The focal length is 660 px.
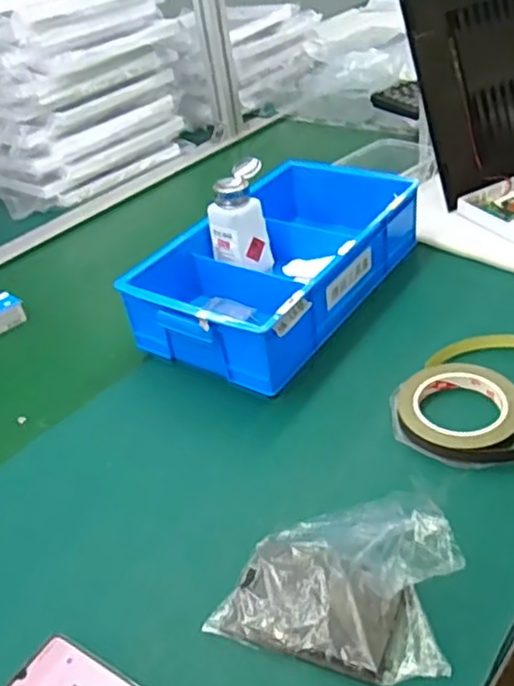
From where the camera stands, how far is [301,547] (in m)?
0.490

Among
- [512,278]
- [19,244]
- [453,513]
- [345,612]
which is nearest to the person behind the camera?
[345,612]

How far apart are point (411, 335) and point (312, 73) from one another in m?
0.829

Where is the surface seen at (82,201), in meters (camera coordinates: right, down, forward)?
(-0.288, -0.234, 1.120)

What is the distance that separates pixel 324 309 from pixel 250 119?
699 millimetres

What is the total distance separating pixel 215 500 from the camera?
0.567m

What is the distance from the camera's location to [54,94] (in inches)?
41.60

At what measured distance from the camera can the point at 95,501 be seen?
585 millimetres

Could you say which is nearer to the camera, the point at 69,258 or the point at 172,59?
the point at 69,258

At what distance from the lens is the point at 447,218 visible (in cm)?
86.0

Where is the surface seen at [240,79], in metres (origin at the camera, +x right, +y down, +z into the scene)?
(-0.031, -0.488, 1.249)

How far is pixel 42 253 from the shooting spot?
1021 millimetres

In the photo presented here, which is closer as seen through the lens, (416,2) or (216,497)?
(216,497)

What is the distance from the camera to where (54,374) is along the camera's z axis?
29.83 inches

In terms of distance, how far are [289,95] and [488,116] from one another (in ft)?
1.713

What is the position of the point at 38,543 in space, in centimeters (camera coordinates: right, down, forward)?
(-18.3, 16.8, 56.0)

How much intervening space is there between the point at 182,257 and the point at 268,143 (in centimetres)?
58.7

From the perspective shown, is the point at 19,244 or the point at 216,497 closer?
the point at 216,497

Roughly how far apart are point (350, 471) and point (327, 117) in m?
0.836

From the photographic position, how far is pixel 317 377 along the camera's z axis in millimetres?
686

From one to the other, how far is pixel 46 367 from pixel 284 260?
12.03 inches

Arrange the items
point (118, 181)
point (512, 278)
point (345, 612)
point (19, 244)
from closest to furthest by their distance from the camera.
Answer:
point (345, 612)
point (512, 278)
point (19, 244)
point (118, 181)

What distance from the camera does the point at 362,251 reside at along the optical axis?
0.736 metres
